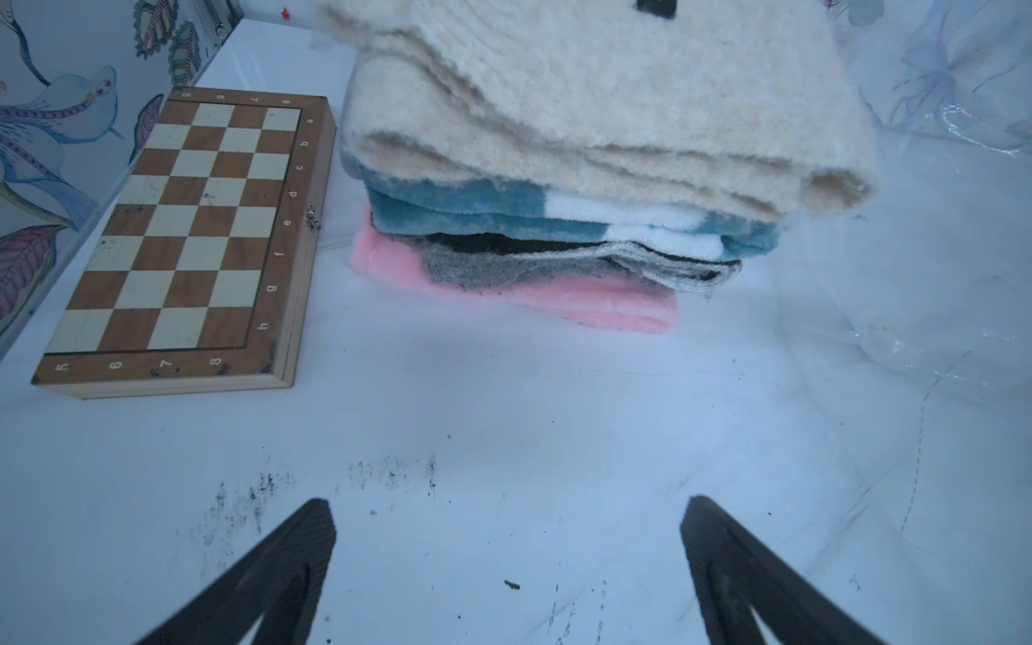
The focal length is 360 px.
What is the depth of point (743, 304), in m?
0.31
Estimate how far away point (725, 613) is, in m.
0.08
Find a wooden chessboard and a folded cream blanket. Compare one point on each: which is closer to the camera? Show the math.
Wooden chessboard: pixel (184, 235), depth ≈ 24.4 cm
Folded cream blanket: pixel (614, 111), depth ≈ 13.3 cm
Comparison: 13.3 < 24.4
Closer to the camera: folded cream blanket
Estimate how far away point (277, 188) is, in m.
0.27
